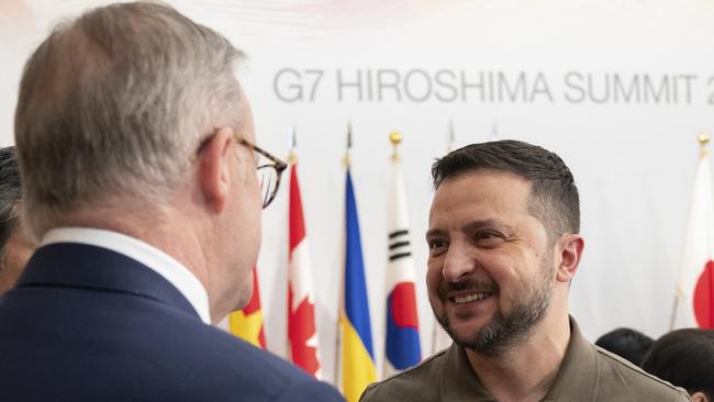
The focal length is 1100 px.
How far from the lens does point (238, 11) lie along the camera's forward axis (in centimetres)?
602

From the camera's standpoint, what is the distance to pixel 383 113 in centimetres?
616

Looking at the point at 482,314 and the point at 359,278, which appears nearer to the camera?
the point at 482,314

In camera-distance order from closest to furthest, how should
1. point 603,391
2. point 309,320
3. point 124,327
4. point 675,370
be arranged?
point 124,327, point 603,391, point 675,370, point 309,320

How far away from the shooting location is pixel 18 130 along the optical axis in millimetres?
1382

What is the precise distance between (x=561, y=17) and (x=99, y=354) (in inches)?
223

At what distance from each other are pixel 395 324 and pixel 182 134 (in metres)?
4.43

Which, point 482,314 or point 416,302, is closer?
point 482,314

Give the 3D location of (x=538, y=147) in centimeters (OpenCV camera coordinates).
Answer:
(45, -13, 275)

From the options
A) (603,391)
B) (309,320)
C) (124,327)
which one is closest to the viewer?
(124,327)

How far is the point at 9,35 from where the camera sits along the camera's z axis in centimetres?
571

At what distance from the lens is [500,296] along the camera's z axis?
2.46 metres

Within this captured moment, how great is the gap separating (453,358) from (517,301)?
232 millimetres

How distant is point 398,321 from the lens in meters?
5.69

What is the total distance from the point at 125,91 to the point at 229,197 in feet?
0.62

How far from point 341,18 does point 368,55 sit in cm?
27

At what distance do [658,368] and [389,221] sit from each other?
2724mm

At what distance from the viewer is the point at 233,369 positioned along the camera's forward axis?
1184mm

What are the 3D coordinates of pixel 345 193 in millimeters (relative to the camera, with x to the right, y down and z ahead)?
(-62, -38, 5883)

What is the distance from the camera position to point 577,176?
21.0 ft

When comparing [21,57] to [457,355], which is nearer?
[457,355]

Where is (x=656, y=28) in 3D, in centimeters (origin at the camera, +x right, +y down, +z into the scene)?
(181, -105, 664)

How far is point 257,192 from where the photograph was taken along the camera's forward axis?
1.47 meters
